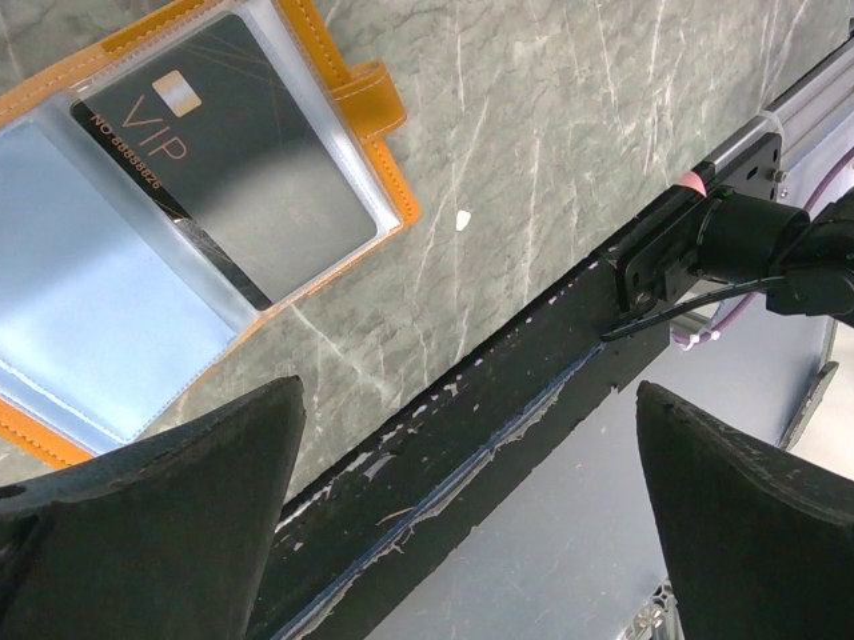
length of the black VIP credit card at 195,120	86 millimetres
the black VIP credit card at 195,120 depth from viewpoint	172 millimetres
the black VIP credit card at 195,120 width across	53 millimetres
